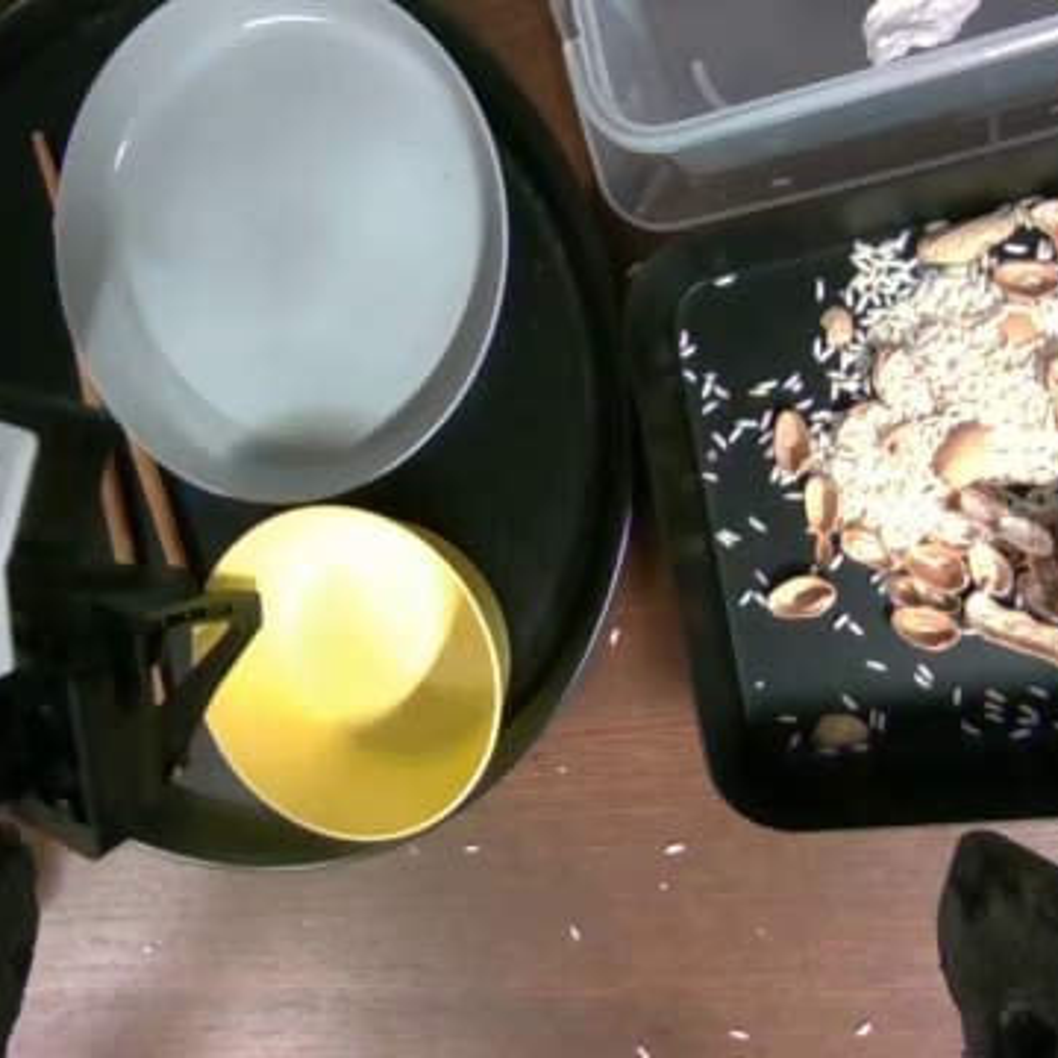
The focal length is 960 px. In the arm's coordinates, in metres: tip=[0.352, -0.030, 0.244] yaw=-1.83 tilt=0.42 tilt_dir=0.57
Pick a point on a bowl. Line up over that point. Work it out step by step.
Bowl: pixel (357, 706)
Where the gripper would land: (714, 530)
Gap right in the image ≈ -0.134 m
Gap up in the image ≈ -0.078 m
Image right, in the arm's axes = (cos(yaw), sin(yaw)) = (cos(-1.83), sin(-1.83)) = (-0.256, -0.967)
Image up, in the arm's axes = (-sin(yaw), cos(yaw)) = (0.967, -0.256)
Move = gap right × image right + gap up × image up = -0.134 × (-0.256, -0.967) + (-0.078) × (0.967, -0.256) = (-0.041, 0.150) m
New position = tip + move = (0.352, -0.030) + (-0.041, 0.150) = (0.311, 0.120) m
Distance to move = √((-0.041)² + 0.150²) = 0.156 m
Lined up before moving (within 0.02 m)? 0.156 ≥ 0.02, so no
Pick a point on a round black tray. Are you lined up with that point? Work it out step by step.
Round black tray: pixel (512, 483)
Where the gripper would land: (714, 530)
Gap right in the image ≈ -0.072 m
Gap up in the image ≈ 0.013 m
Image right, in the arm's axes = (cos(yaw), sin(yaw)) = (cos(-1.83), sin(-1.83)) = (-0.256, -0.967)
Image up, in the arm's axes = (-sin(yaw), cos(yaw)) = (0.967, -0.256)
Move = gap right × image right + gap up × image up = -0.072 × (-0.256, -0.967) + 0.013 × (0.967, -0.256) = (0.031, 0.066) m
New position = tip + move = (0.352, -0.030) + (0.031, 0.066) = (0.383, 0.036) m
Distance to move = √(0.031² + 0.066²) = 0.073 m
Lined up (within 0.02 m)? 0.073 ≥ 0.02, so no
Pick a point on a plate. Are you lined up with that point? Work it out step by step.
Plate: pixel (286, 245)
Where the gripper would land: (714, 530)
Gap right in the image ≈ -0.162 m
Gap up in the image ≈ 0.101 m
Image right, in the arm's axes = (cos(yaw), sin(yaw)) = (cos(-1.83), sin(-1.83)) = (-0.256, -0.967)
Image up, in the arm's axes = (-sin(yaw), cos(yaw)) = (0.967, -0.256)
Move = gap right × image right + gap up × image up = -0.162 × (-0.256, -0.967) + 0.101 × (0.967, -0.256) = (0.139, 0.131) m
New position = tip + move = (0.352, -0.030) + (0.139, 0.131) = (0.491, 0.101) m
Distance to move = √(0.139² + 0.131²) = 0.191 m
Lined up (within 0.02 m)? 0.191 ≥ 0.02, so no
